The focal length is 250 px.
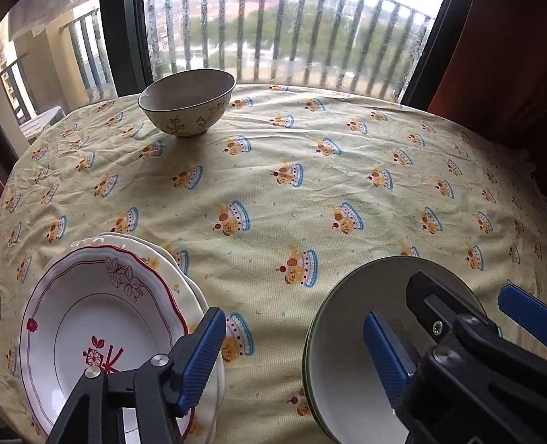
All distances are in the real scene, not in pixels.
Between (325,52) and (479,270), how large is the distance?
0.586 metres

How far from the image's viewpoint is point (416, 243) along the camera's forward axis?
243mm

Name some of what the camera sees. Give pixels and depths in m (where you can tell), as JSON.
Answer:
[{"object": "red curtain", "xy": [532, 46]}, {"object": "balcony railing", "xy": [290, 38], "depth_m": 0.489}, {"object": "small floral bowl", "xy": [188, 102], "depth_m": 0.314}]

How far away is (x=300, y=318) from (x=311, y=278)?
0.039 meters

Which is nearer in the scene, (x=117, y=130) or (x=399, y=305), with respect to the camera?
(x=399, y=305)

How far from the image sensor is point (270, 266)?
8.61 inches

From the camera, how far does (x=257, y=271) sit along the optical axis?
214 mm

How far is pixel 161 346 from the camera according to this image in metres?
0.137

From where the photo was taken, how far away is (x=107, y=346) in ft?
0.470

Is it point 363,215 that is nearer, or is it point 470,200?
point 363,215

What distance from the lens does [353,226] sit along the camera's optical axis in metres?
0.250

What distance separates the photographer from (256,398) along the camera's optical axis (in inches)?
6.07

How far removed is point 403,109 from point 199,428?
0.565 meters

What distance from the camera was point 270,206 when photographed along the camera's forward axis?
256 mm

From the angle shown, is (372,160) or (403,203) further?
(372,160)

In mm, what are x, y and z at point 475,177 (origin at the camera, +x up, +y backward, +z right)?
(94, -336, 362)

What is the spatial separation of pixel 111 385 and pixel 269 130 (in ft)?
1.095

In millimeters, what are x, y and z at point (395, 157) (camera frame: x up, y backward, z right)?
(100, -326, 177)
